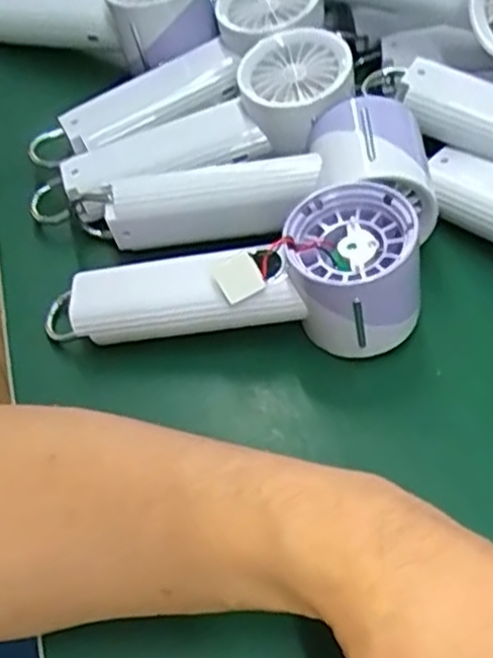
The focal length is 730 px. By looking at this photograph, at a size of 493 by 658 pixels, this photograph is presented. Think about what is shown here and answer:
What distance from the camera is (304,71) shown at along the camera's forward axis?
420 mm

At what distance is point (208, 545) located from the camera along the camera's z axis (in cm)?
23.3

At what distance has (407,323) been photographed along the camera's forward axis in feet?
1.207

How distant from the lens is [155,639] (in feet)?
0.971

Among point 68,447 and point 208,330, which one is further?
point 208,330

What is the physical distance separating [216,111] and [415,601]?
318 millimetres

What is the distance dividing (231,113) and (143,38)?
0.074 m

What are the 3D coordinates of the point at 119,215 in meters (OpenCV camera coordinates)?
(-0.067, -0.059, 0.403)

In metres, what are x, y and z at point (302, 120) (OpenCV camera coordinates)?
(0.031, -0.110, 0.409)

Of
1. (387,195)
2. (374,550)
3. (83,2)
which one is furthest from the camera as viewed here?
(83,2)

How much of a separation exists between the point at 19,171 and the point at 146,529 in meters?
0.296

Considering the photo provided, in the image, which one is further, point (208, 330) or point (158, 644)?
point (208, 330)

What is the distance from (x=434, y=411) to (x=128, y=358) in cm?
16.1

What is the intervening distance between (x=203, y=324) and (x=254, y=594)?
163 mm

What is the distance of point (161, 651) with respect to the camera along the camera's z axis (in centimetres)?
29.3

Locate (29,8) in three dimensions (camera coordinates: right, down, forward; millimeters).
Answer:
(-143, -210, 525)

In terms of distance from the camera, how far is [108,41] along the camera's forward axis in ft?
1.650

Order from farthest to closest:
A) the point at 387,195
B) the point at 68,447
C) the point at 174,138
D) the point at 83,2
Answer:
the point at 83,2 → the point at 174,138 → the point at 387,195 → the point at 68,447

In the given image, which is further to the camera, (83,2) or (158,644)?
(83,2)

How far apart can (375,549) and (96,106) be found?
0.338 metres

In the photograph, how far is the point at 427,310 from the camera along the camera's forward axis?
38.0 cm

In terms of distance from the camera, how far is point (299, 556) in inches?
8.85

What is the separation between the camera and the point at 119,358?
0.386 metres
